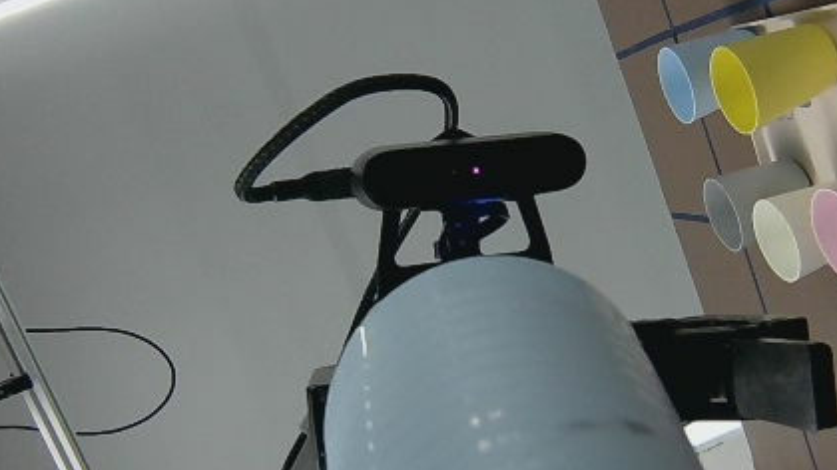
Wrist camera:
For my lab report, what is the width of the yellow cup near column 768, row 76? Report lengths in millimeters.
66 mm
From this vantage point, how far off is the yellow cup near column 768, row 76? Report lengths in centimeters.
75.6 cm
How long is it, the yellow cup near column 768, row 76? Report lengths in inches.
4.1 in
